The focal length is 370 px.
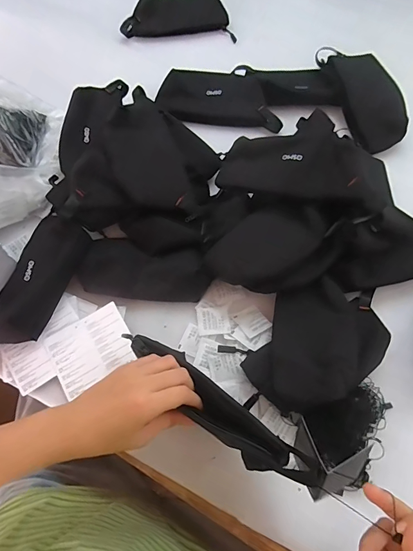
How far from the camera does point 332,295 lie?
19.37 inches

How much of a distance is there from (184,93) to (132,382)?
0.52 metres

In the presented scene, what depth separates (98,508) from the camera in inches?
16.93

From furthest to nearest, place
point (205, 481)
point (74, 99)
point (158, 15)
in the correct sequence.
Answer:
point (158, 15), point (74, 99), point (205, 481)

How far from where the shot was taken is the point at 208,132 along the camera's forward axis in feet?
2.09

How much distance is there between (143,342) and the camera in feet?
1.34

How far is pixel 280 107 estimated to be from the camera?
657 millimetres

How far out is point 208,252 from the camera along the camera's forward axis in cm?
50.1

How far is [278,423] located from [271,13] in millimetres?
862

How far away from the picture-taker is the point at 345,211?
478 mm

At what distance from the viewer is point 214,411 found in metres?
0.38

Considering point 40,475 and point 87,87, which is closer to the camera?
point 40,475

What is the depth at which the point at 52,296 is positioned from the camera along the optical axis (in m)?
0.48

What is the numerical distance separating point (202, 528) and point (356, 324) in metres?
0.32

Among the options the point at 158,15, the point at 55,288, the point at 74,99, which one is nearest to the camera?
the point at 55,288

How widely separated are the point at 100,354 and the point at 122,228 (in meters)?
0.18

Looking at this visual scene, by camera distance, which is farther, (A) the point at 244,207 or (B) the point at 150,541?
(A) the point at 244,207

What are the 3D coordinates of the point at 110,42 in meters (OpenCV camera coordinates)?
(-0.189, -0.457, 0.734)

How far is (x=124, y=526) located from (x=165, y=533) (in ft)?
0.19

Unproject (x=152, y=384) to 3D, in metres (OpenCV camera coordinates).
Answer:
(-0.050, 0.102, 0.349)

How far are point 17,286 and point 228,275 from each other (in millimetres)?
272

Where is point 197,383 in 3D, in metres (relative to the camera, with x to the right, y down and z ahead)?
(-0.010, 0.110, 0.381)

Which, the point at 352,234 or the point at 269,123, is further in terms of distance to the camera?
the point at 269,123
